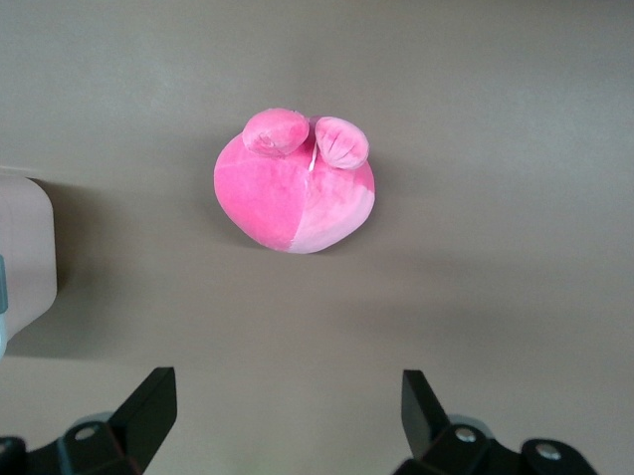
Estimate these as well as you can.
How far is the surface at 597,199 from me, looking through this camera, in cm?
About 53.0 cm from the camera.
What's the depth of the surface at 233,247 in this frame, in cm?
Close to 53.4 cm.
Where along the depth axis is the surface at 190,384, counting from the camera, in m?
It's about 0.577 m away.
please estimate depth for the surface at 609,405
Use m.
Looks like 0.599 m.
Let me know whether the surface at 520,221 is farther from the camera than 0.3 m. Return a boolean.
true
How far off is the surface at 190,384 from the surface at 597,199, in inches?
About 25.4 in, straight-line.
